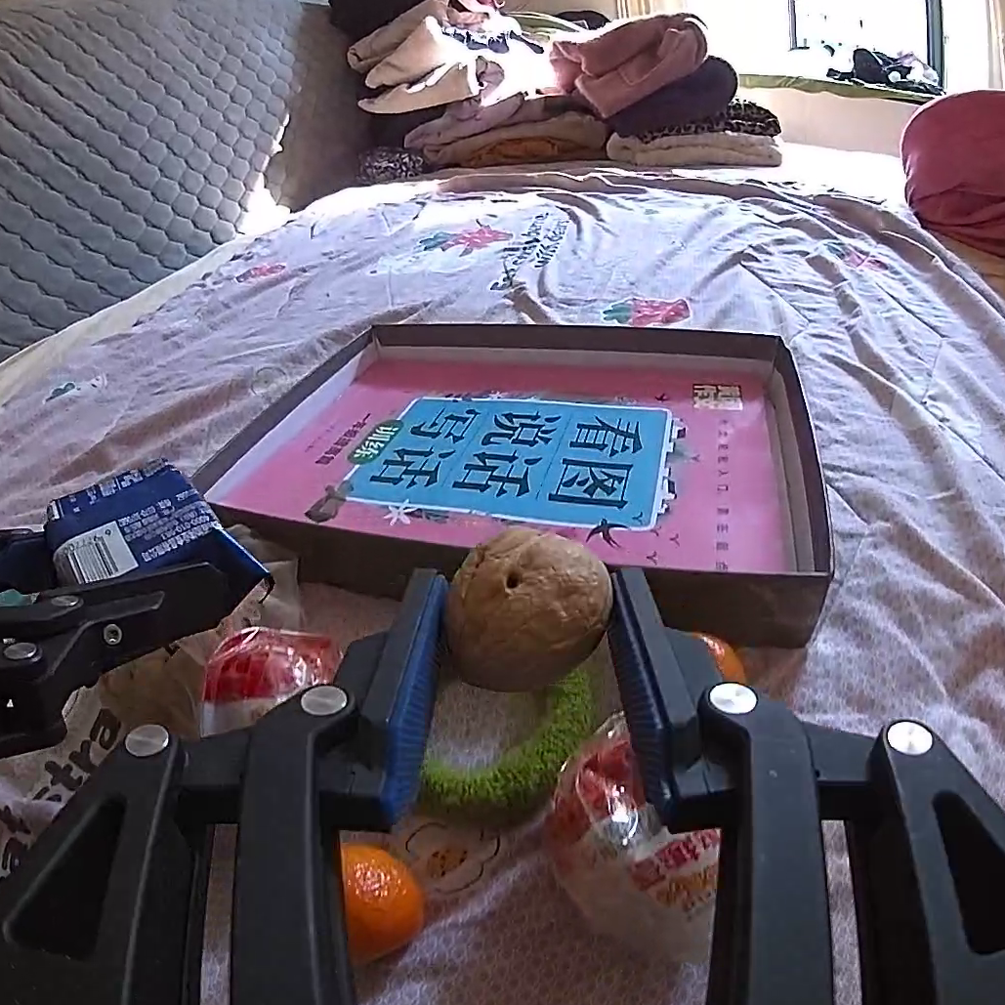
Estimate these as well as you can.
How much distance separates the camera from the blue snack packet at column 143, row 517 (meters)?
0.145 meters
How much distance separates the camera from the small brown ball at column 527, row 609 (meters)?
0.104 meters
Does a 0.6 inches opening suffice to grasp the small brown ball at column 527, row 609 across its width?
No
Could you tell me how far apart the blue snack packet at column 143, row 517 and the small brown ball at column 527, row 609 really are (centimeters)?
11.8 centimeters
